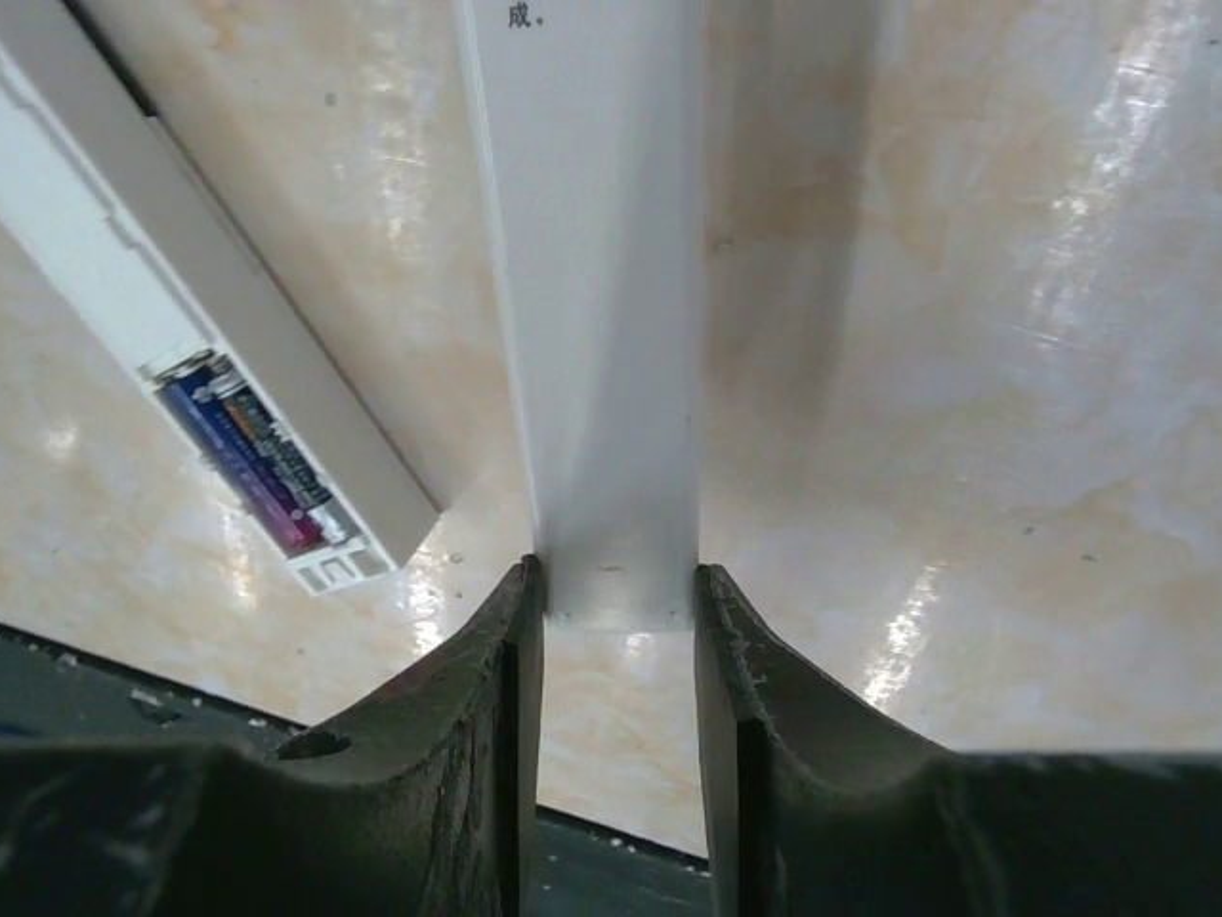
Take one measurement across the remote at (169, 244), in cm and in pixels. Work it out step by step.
Physical span ≈ 3.5 cm
Edge pixels: (82, 318), (219, 203)
Span in the image = √((219 − 82)² + (318 − 203)²) = 179 px
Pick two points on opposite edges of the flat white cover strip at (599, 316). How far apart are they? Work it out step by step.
Physical span ≈ 2.8 cm
Edge pixels: (503, 316), (699, 316)
Span in the image = 699 − 503 = 196 px
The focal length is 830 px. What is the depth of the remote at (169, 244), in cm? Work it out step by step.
Depth = focal length × physical span ÷ span in the image = 830 × 3.5 ÷ 179 = 16.2 cm
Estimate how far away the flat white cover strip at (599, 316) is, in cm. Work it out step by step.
Depth = focal length × physical span ÷ span in the image = 830 × 2.8 ÷ 196 = 11.9 cm
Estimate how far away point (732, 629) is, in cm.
10.8
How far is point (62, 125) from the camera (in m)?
0.14
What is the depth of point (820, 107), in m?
0.13
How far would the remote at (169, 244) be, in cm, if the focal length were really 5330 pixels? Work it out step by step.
Depth = focal length × physical span ÷ span in the image = 5330 × 3.5 ÷ 179 = 104.2 cm
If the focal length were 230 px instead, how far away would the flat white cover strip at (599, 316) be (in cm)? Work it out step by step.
Depth = focal length × physical span ÷ span in the image = 230 × 2.8 ÷ 196 = 3.3 cm
